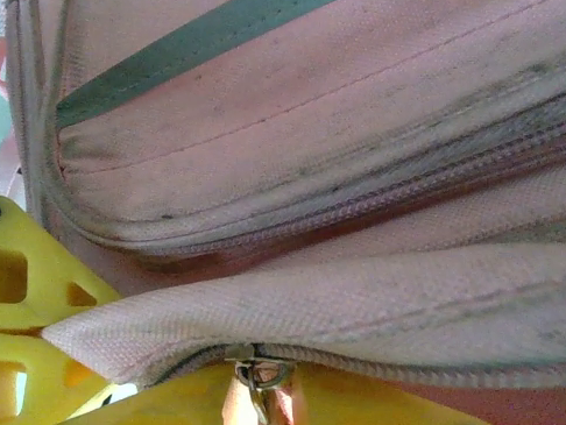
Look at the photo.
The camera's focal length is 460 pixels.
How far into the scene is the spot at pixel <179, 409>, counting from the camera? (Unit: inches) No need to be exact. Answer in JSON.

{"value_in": 3}

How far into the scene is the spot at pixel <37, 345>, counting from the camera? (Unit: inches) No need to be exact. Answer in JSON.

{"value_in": 3}

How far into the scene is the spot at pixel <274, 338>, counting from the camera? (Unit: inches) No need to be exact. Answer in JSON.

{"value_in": 3}

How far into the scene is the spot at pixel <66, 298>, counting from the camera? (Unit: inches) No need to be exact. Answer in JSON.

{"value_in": 3}

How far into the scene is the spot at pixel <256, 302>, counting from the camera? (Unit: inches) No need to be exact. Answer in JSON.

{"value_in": 3}

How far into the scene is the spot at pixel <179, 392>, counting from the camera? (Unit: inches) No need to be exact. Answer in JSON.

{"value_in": 3}

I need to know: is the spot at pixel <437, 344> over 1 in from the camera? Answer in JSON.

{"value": true}

